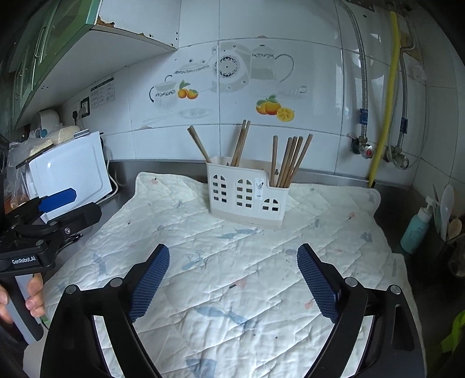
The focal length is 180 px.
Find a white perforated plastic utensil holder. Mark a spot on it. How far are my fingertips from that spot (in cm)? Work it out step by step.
Where the fingertips would meet: pixel (233, 247), depth ~ 12.9 cm
White perforated plastic utensil holder: pixel (241, 194), depth ~ 40.3 cm
Forward = object depth - fingertip depth = 40.3 - 12.9 = 27.4 cm
Right of the fingertips ~ 2.0 cm
Down from the fingertips ~ -4.3 cm
Total distance = sqrt(forward**2 + right**2 + down**2) = sqrt(27.4**2 + 2.0**2 + (-4.3)**2) = 27.8 cm
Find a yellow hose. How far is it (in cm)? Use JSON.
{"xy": [375, 164], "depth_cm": 37.7}
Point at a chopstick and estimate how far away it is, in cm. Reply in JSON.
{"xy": [273, 159], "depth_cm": 30.4}
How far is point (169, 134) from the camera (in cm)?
50.5
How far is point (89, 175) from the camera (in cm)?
46.5
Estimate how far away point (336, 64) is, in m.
0.300
